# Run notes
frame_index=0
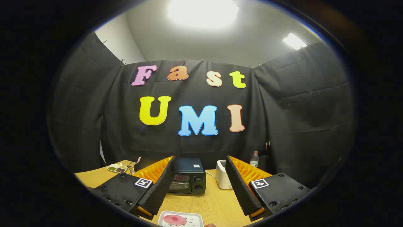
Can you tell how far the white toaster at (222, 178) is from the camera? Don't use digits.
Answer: sixteen inches
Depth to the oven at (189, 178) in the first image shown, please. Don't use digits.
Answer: thirteen inches
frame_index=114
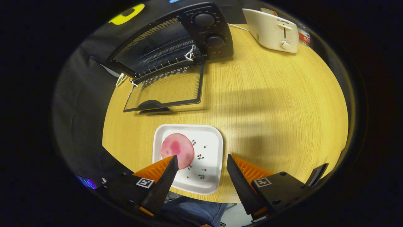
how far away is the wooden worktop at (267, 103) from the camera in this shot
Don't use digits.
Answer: seven inches
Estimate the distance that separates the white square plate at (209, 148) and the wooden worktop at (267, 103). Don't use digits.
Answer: six inches
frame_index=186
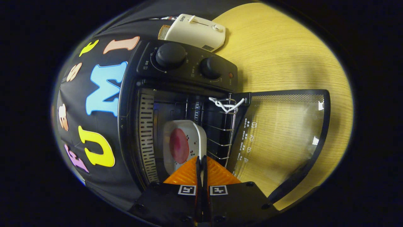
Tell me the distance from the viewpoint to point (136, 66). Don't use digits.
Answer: three inches
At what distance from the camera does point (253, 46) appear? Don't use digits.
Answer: six inches
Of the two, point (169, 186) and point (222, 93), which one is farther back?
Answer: point (222, 93)
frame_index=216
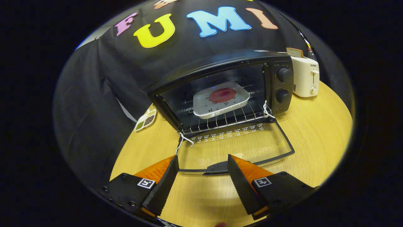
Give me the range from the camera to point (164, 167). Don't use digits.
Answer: four inches
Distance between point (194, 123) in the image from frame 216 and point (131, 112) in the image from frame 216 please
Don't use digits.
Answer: thirty-four inches
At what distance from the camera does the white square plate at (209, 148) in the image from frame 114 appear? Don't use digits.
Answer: seven inches
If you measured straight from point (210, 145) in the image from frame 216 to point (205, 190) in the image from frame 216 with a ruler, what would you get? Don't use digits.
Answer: five inches
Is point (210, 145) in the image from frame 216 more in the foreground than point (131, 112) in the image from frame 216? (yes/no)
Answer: yes
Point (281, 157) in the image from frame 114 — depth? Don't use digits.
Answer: five inches
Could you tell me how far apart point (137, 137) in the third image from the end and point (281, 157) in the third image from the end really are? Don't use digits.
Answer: fourteen inches
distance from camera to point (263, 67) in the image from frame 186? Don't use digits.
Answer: six inches
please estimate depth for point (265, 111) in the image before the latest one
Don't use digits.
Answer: six inches
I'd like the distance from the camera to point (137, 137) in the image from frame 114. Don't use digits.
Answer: ten inches
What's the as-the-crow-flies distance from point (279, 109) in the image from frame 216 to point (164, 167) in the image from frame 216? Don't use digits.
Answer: eleven inches
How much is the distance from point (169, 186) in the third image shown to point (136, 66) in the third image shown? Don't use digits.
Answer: six inches
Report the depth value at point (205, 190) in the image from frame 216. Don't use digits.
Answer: six inches
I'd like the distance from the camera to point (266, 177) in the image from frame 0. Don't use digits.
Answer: three inches
